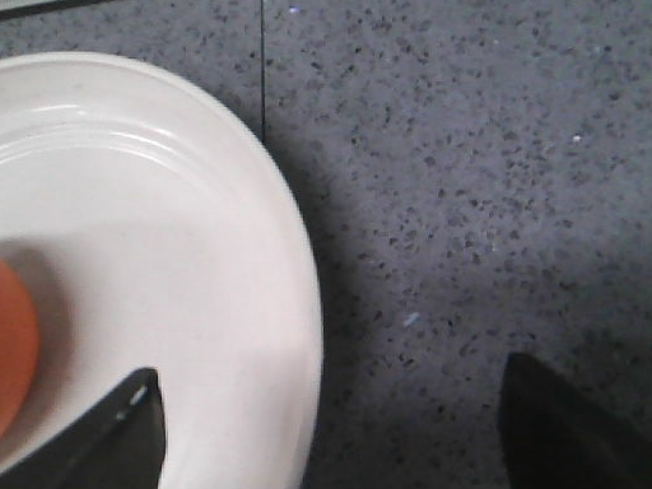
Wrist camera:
Relative to the camera, the spot at pixel (70,268) is deeper than the spot at pixel (534,292) by thirty-two millimetres.
Relative to the camera, the spot at pixel (558,203) is deeper than the spot at pixel (549,375) by sixty-eight millimetres.
By my estimate, the spot at pixel (429,190) is one hundred eighty-three millimetres from the camera.
Looking through the camera, the spot at pixel (499,121) is about one hundred eighty-six millimetres away.
The depth of the spot at pixel (355,275) is one hundred seventy-eight millimetres.
